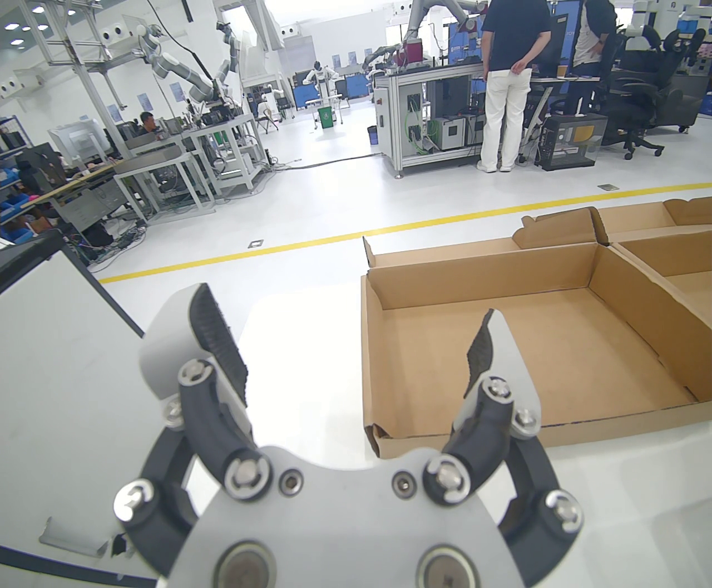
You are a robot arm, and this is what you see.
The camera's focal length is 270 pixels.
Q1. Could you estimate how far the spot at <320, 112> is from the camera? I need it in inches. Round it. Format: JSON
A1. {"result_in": 210}

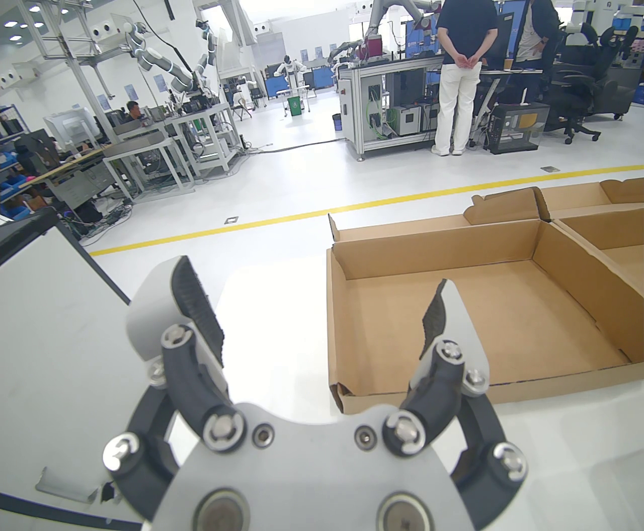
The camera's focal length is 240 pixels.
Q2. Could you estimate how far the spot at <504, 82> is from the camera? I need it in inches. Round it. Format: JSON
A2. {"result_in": 91}

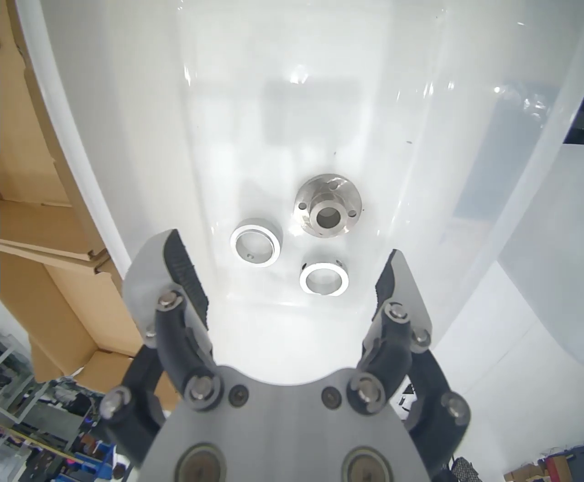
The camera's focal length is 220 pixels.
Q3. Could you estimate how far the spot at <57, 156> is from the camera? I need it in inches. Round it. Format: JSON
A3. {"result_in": 5}

